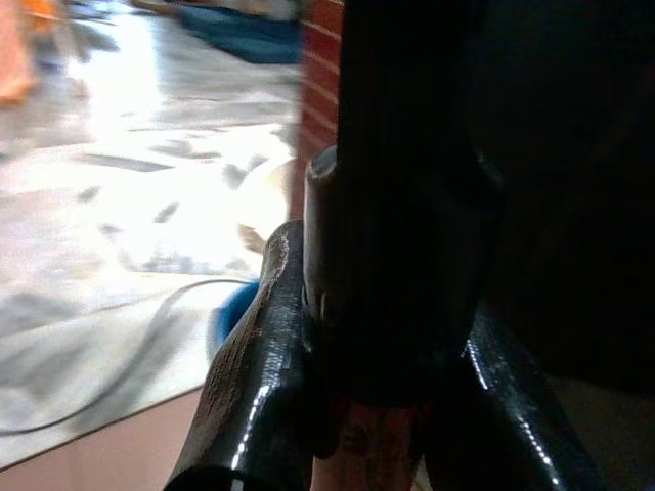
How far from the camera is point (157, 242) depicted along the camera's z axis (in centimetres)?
123.4

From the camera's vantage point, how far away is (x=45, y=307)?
1009 mm

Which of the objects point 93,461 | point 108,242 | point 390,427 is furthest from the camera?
point 108,242

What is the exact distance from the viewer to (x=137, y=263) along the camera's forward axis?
116.2cm

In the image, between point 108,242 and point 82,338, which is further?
point 108,242

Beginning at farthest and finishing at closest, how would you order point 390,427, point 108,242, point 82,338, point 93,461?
1. point 108,242
2. point 82,338
3. point 93,461
4. point 390,427

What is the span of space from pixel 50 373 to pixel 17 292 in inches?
10.91

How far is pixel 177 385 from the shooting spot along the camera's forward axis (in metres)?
0.908

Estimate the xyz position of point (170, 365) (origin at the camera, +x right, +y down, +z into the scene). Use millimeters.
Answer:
(-363, 270, 938)

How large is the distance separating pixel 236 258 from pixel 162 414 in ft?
1.604

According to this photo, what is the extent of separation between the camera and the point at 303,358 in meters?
0.058

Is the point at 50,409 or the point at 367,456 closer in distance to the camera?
the point at 367,456

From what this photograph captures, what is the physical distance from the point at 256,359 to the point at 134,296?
1.136 metres

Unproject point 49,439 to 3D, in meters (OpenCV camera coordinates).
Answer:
(-0.543, 0.373, 0.802)

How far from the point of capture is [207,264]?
1194 millimetres

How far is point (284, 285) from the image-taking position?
6.7 centimetres

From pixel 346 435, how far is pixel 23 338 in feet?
3.733

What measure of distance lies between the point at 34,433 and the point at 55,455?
0.068 metres

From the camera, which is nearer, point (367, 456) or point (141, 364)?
point (367, 456)

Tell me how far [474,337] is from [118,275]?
47.64 inches

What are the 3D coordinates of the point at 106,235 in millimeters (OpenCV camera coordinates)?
(-663, -31, 1228)

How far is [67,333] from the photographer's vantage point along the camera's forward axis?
963 mm

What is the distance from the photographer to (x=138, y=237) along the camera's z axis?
123.9 centimetres
